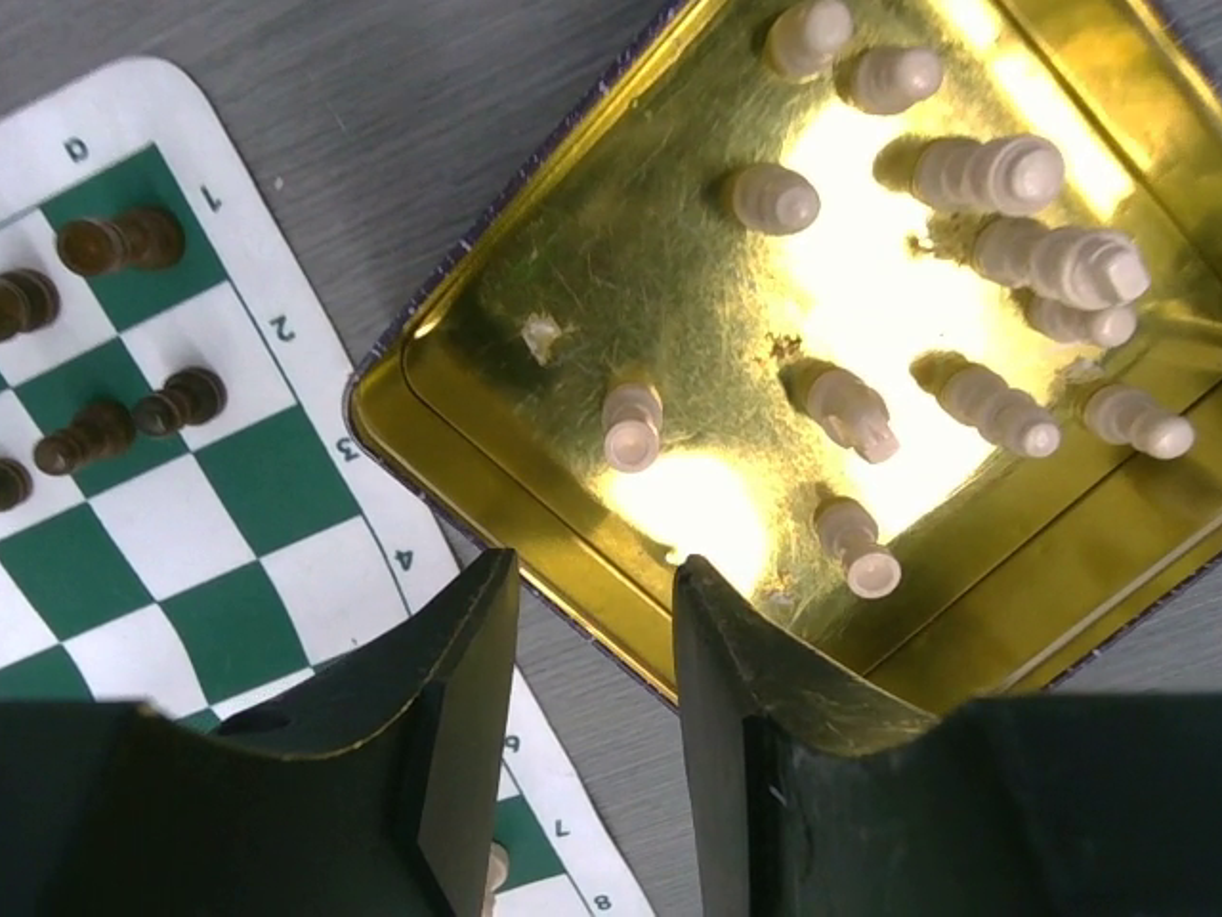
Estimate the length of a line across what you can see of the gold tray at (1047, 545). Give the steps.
Real span ≈ 17.1 cm
Opposite edges: (541, 590), (1206, 86)
Apparent span = √((1206 - 541)² + (590 - 86)²) = 834 px
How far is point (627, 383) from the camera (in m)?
0.226
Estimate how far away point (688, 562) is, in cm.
15.3
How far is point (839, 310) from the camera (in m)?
0.220
